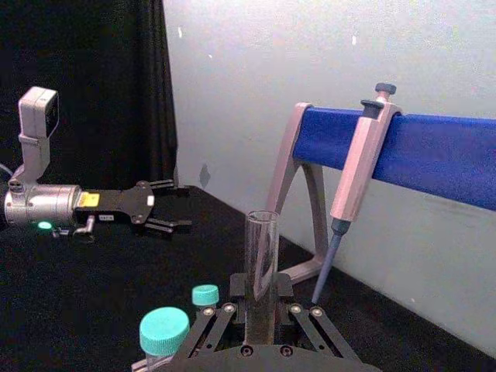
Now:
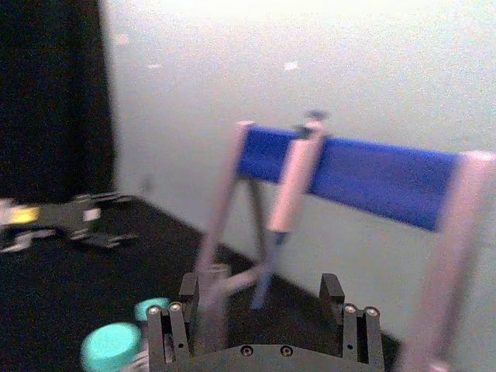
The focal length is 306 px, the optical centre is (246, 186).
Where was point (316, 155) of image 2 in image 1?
[382, 134]
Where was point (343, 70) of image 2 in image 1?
[416, 38]
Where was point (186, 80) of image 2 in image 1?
[242, 66]
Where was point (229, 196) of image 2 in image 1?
[285, 182]
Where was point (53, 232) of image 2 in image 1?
[116, 215]
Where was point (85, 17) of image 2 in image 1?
[147, 14]
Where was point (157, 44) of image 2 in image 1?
[213, 33]
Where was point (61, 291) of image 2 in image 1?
[124, 272]
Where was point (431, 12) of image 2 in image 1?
out of view
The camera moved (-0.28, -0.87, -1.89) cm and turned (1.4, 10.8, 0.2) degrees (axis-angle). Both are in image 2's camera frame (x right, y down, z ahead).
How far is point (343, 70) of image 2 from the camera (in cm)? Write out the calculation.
In image 1: (416, 38)
Lens distortion: small
Without the rotation = (416, 38) rotated by (-1.4, -10.8, -0.2) degrees = (345, 58)
Parallax in y = 58 - 70 = -12 px
Pixels from centre = 58 - 186 = -128 px
Depth = (focal length × move down - pixels from centre × move ahead) / parallax = (306 × (-0.87) - (-128) × (-1.89)) / (-12) = (-266.22 - 241.92) / (-12) = -508.14 / (-12) = 42.3 cm
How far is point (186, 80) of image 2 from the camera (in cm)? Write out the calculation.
In image 1: (242, 66)
Lens distortion: small
Without the rotation = (242, 66) rotated by (-1.4, -10.8, -0.2) degrees = (183, 72)
Parallax in y = 72 - 80 = -8 px, too small to triangulate
Depth ≈ 68.2 cm
